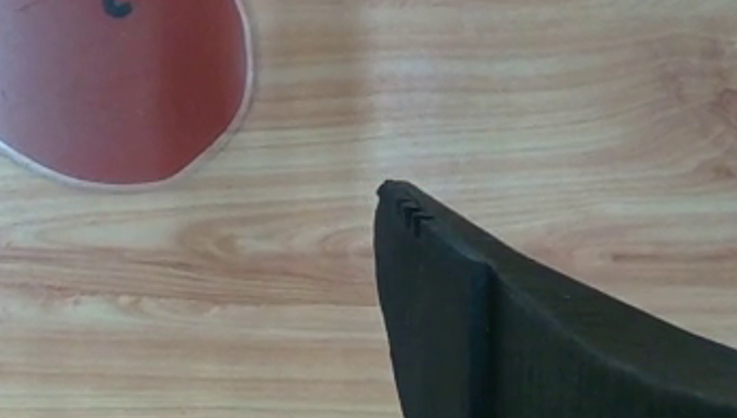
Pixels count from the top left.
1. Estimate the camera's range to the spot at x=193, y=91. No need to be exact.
About 10 in from the camera.
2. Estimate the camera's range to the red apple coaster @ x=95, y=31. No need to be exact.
About 9 in from the camera.
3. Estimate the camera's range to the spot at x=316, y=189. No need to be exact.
About 10 in from the camera.
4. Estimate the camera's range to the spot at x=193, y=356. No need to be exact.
About 10 in from the camera.
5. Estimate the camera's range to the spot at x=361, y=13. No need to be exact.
About 10 in from the camera.
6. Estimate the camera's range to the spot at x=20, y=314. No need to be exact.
About 10 in from the camera.
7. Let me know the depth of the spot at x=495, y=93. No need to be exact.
That's 10 in.
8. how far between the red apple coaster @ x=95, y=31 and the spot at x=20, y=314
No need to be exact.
Best guess: 3 in.
